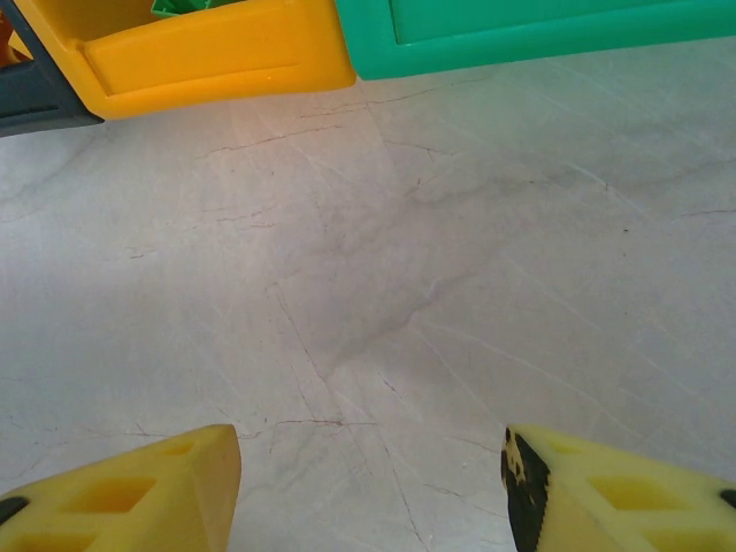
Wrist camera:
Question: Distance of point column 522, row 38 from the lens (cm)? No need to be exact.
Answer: 12 cm.

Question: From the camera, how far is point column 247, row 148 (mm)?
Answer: 191 mm.

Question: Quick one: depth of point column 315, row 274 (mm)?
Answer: 170 mm.

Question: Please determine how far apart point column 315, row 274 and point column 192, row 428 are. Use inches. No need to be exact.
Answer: 3 in.

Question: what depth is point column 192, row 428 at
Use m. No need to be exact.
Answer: 0.19 m.

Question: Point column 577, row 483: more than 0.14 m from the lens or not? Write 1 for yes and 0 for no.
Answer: 0

